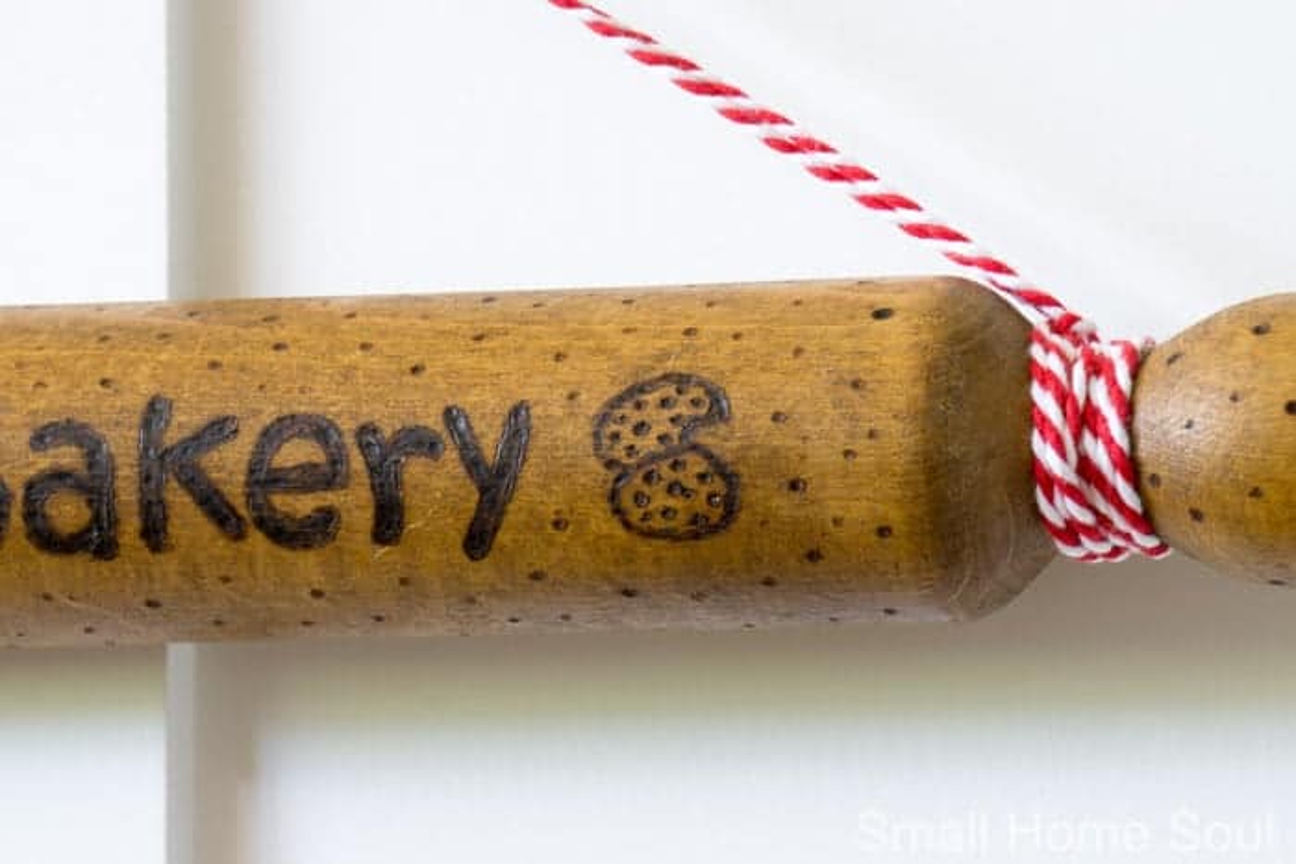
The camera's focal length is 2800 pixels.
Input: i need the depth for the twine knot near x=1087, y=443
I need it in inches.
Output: 14.7
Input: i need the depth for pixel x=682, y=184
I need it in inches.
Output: 17.1
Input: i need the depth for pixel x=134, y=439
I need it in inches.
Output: 15.1
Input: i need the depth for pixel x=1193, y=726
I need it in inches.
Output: 16.3
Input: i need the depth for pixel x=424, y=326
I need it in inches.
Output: 15.1
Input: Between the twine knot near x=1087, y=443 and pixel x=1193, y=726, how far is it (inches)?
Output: 2.5
